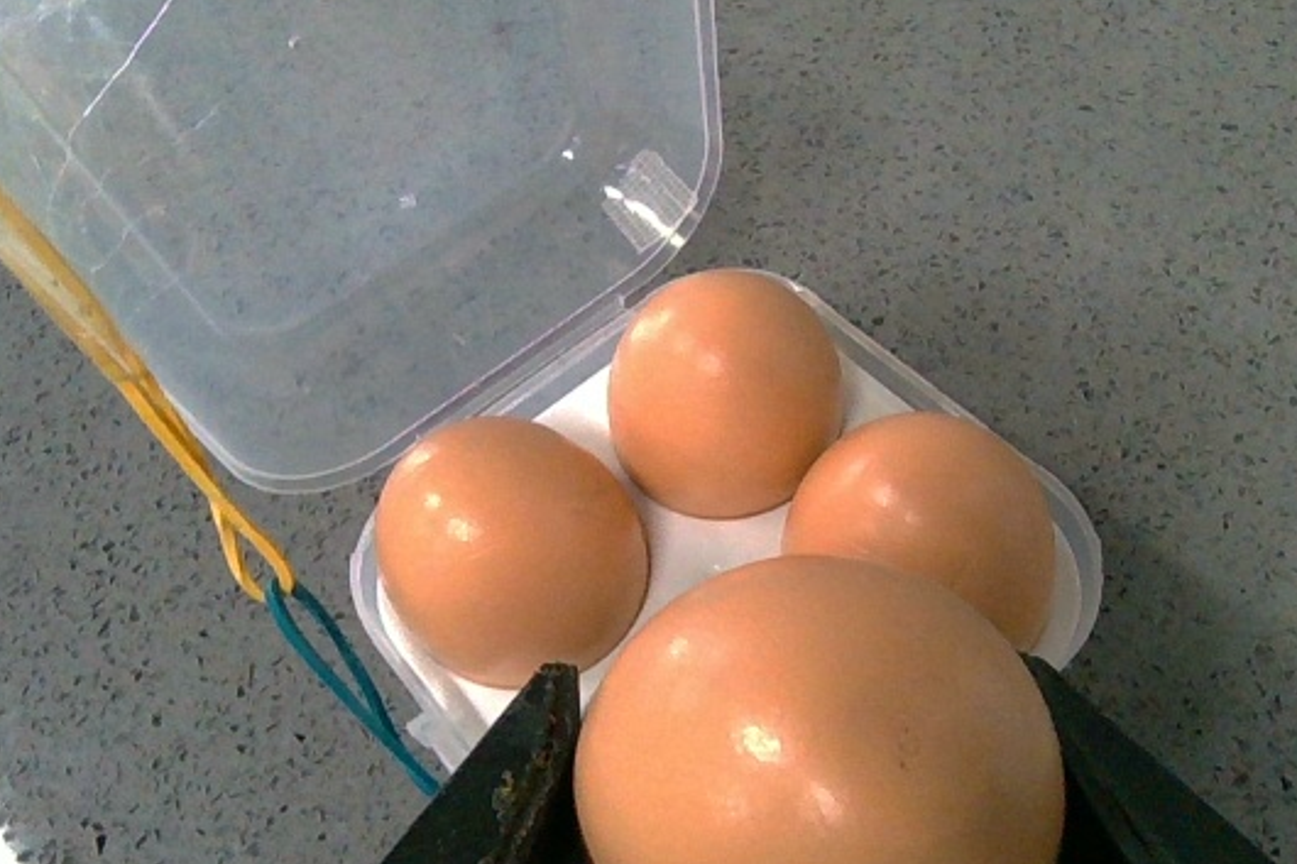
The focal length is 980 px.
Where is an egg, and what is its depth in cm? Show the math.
Position in the image: (821, 769)
Edges: (578, 800), (1063, 800)
Size in the image = 1063 − 578 = 485 px
Actual size ≈ 3.9 cm
Depth = focal length × actual size / size in the image = 980 × 3.9 / 485 = 7.9 cm
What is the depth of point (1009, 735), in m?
0.077
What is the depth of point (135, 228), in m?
0.139
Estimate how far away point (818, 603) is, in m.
0.082
